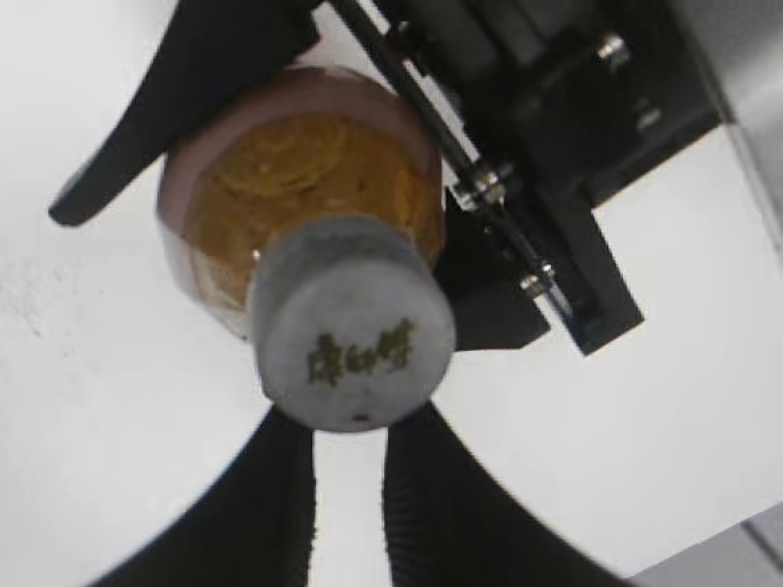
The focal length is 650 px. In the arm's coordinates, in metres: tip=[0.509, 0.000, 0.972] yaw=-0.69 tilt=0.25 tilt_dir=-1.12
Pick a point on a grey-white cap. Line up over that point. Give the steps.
Grey-white cap: at (351, 340)
Spot straight below the gripper: (243, 129)
Offset right in the image ≈ -0.005 m, after correcting for the viewing angle (in raw pixels, the point is right of the landing spot)
Offset up in the image ≈ 0.032 m, after correcting for the viewing angle (in raw pixels, the point is below the landing spot)
Image right, in the arm's axes = (cos(yaw), sin(yaw)) = (cos(-0.69), sin(-0.69)) = (0.771, -0.637)
Image up, in the arm's axes = (-sin(yaw), cos(yaw)) = (0.637, 0.771)
Move = offset right * image right + offset up * image up = -0.005 * (0.771, -0.637) + 0.032 * (0.637, 0.771) = (0.017, 0.028) m
Target = tip + move = (0.509, 0.000) + (0.017, 0.028) = (0.526, 0.028) m
Distance to move = sqrt(0.017^2 + 0.028^2) = 0.033 m
Lined up already (within 0.02 m)? 0.033 >= 0.02, so no
